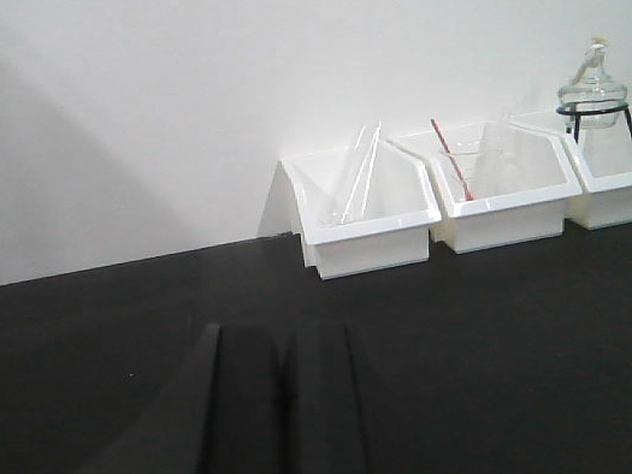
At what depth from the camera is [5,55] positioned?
0.754 metres

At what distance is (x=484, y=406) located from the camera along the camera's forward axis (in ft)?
1.452

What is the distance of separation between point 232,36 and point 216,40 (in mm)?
23

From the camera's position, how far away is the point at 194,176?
842mm

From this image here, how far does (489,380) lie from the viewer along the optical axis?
18.56 inches

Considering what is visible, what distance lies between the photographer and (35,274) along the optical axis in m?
0.844

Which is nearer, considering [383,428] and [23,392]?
[383,428]

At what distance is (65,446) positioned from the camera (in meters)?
0.462

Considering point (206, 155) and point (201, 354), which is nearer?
point (201, 354)

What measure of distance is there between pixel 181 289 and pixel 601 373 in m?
0.465

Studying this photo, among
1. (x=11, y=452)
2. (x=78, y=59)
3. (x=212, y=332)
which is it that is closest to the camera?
(x=212, y=332)

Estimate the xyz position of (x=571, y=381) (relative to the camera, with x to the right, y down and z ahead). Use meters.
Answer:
(0.186, 0.106, 0.457)

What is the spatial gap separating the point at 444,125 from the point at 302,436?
0.846 metres

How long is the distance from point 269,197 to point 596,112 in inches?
17.21

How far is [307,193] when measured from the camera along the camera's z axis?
2.787ft

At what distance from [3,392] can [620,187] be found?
67.9cm

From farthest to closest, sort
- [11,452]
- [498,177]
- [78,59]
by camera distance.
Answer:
[498,177], [78,59], [11,452]

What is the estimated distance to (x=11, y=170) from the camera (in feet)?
2.614

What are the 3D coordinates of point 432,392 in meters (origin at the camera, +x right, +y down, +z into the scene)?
(0.088, 0.118, 0.466)

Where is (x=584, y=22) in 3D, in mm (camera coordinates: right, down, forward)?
(384, -309, 874)

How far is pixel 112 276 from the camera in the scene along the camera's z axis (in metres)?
0.809

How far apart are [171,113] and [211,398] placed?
76.9 centimetres

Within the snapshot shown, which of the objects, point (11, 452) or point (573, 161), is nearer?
point (11, 452)
